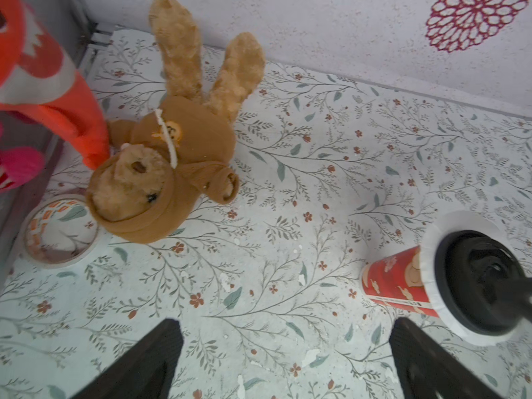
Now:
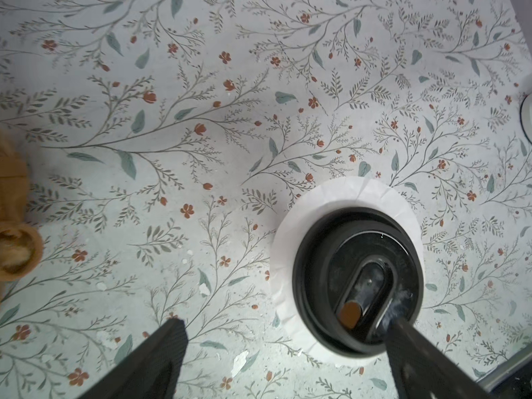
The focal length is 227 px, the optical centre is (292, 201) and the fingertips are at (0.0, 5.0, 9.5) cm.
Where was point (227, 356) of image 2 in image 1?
[303, 345]
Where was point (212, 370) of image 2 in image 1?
[288, 351]
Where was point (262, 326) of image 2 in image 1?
[336, 334]
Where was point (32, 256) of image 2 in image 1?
[231, 195]
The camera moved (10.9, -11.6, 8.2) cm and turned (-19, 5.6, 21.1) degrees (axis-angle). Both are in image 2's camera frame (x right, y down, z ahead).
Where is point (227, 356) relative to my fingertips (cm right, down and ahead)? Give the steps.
Match in image 1: (303, 345)
Lens distortion: small
Corrected for the turn = (303, 345) rotated by (19, -5.6, -21.1) degrees = (313, 248)
Shift in y = 248 - 356 = -108 px
Pixels from centre = 248 - 201 = 47 px
Depth = (focal length * move down - pixels from centre * move ahead) / shift = (227 * (-11.6) - 47 * 8.2) / (-108) = (-2633.2 - 385.4) / (-108) = -3018.6 / (-108) = 27.9 cm
Right of the camera ~ -8.0 cm
Down from the camera ~ 17.8 cm
Offset = (right, down, depth) - fingertips = (-8.0, 17.8, 27.9) - (0.0, 5.0, 9.5) = (-8.0, 12.8, 18.4) cm
Between the fingers? no
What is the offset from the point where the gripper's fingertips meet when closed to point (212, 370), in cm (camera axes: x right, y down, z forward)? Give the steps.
Match in image 1: (288, 351)
Lens distortion: small
Corrected for the turn = (288, 351) rotated by (19, -5.6, -21.1) degrees = (302, 257)
Shift in y = 257 - 370 = -113 px
Pixels from centre = 257 - 201 = 56 px
Depth = (focal length * move down - pixels from centre * move ahead) / shift = (227 * (-11.6) - 56 * 8.2) / (-113) = (-2633.2 - 459.2) / (-113) = -3092.4 / (-113) = 27.4 cm
Right of the camera ~ -9.6 cm
Down from the camera ~ 19.2 cm
Offset = (right, down, depth) - fingertips = (-9.6, 19.2, 27.4) - (0.0, 5.0, 9.5) = (-9.6, 14.2, 17.9) cm
Between the fingers? no
